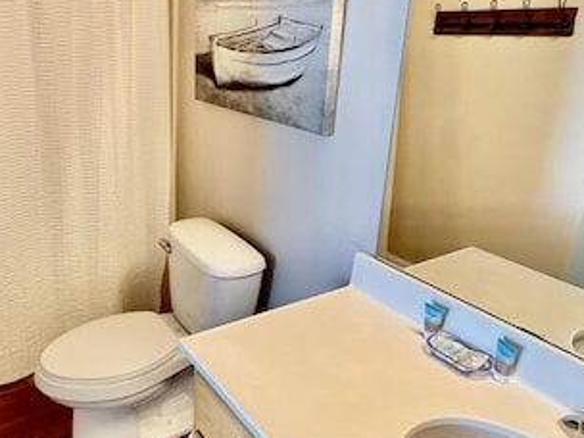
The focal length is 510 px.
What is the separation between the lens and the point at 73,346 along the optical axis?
5.28 feet

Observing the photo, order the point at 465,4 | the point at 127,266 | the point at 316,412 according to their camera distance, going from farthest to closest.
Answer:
the point at 127,266 > the point at 465,4 > the point at 316,412

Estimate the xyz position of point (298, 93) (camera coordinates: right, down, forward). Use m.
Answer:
(0.01, -0.35, 1.39)

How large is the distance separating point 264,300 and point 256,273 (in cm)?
17

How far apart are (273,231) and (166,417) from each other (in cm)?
82

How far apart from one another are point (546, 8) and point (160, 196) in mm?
1503

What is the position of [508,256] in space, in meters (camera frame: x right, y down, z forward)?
(0.41, 0.07, 1.10)

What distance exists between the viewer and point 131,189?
1978mm

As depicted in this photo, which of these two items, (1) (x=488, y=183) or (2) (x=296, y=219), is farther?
(2) (x=296, y=219)

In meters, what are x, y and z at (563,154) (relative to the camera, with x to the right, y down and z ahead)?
(0.47, -0.12, 0.99)

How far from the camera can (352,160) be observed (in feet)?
4.29

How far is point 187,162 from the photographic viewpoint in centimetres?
202

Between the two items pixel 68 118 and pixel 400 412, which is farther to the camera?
pixel 68 118

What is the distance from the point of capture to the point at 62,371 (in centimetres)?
150

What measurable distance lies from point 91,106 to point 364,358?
4.43ft

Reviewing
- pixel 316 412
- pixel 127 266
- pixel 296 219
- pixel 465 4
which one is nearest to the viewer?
pixel 316 412

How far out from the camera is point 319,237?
145 centimetres

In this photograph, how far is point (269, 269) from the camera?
5.44 ft

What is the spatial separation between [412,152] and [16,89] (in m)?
1.33

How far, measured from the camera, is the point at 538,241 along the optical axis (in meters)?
1.05

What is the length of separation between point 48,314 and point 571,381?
1.75 metres

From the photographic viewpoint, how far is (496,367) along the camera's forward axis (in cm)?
105

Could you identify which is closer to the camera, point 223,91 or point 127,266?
point 223,91
